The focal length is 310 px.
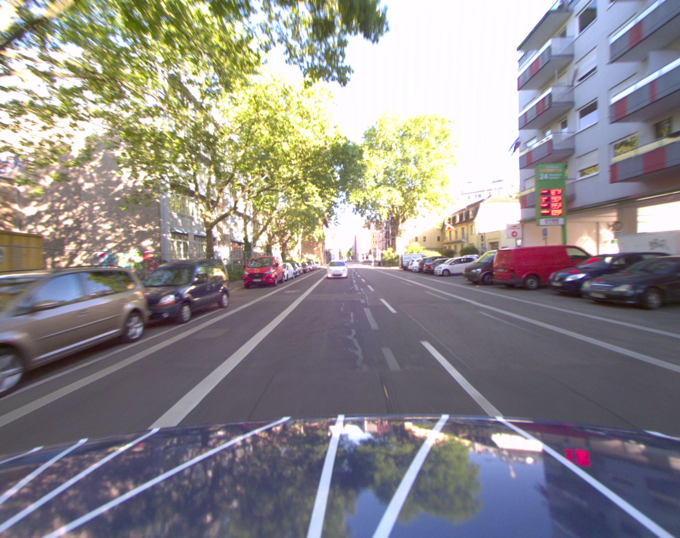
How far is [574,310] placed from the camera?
29.8 ft

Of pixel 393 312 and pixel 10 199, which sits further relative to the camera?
pixel 10 199

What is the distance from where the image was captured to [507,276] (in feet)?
45.5

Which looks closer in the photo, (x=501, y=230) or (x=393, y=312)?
(x=393, y=312)

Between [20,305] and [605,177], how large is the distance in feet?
75.2

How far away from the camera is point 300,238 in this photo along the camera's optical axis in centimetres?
6118

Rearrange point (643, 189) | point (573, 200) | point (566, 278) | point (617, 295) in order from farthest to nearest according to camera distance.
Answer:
point (573, 200), point (643, 189), point (566, 278), point (617, 295)

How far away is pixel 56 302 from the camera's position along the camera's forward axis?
6.15 meters

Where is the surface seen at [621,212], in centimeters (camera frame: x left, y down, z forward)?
(-1525, -305, 1646)

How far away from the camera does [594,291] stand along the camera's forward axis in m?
9.26

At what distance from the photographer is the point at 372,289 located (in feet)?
51.0

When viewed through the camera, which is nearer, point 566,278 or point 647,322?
point 647,322

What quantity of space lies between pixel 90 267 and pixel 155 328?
65.1 ft

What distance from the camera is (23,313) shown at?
4.34 m

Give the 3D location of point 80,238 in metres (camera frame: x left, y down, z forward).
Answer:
(19.38, -2.33, 23.08)

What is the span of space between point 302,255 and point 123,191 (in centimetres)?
4996

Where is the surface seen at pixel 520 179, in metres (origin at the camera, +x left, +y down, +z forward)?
(-14.34, -7.12, 24.09)

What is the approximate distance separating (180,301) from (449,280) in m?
17.5

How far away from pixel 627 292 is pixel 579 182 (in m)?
12.9

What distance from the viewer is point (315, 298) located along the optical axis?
13145 mm

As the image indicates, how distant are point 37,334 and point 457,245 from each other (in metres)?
65.3

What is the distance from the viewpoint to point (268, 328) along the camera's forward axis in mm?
7887

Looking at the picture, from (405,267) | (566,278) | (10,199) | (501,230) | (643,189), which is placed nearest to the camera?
(566,278)
